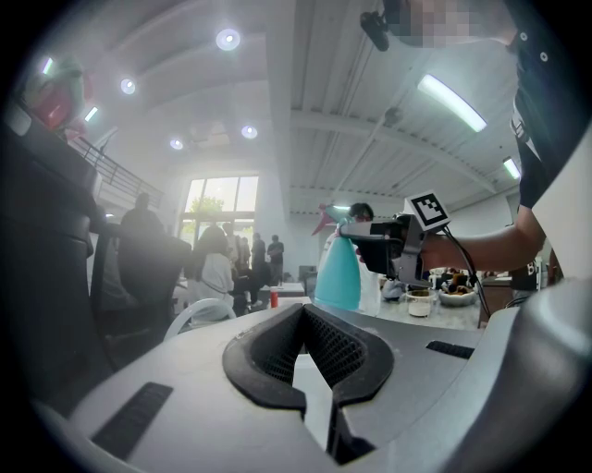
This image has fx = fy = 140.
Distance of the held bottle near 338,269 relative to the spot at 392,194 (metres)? 4.30
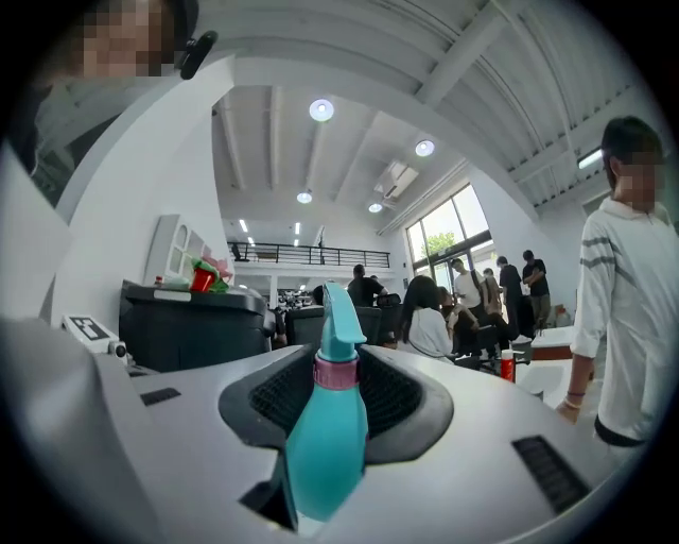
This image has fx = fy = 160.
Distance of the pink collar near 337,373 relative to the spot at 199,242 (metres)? 2.53
